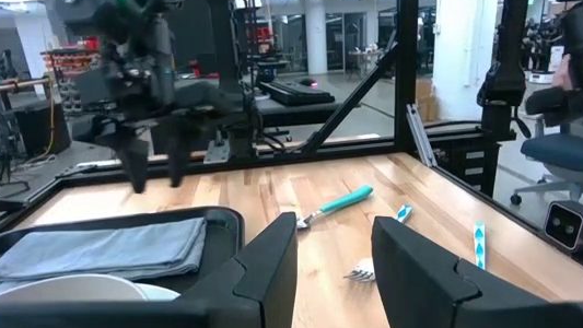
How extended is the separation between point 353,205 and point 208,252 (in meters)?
0.236

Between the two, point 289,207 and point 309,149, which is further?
point 309,149

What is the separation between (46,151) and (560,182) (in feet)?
14.658

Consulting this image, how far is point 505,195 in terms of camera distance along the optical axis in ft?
8.276

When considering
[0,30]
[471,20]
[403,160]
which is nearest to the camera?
[403,160]

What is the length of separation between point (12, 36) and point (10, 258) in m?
5.213

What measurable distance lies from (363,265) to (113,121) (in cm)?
32.7

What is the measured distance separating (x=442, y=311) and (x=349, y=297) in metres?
0.316

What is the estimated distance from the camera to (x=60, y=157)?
3.607m

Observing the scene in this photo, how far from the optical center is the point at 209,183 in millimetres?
680

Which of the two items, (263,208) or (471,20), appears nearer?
(263,208)

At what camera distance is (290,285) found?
0.089 m

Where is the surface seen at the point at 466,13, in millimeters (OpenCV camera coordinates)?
(1776, -1524, 3517)

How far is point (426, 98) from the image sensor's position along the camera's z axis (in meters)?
3.780

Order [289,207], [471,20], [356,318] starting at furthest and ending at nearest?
[471,20]
[289,207]
[356,318]

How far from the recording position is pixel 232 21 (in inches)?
26.16

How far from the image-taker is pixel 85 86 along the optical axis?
34.8cm

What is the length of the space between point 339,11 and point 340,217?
430.9 centimetres

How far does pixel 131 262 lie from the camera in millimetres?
418

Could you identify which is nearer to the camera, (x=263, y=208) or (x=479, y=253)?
(x=479, y=253)

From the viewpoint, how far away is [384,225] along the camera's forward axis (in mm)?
96

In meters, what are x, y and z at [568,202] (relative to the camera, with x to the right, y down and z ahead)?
(0.325, 0.046, 0.400)

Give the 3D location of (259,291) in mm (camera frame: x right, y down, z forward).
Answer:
(-5, 22, 62)
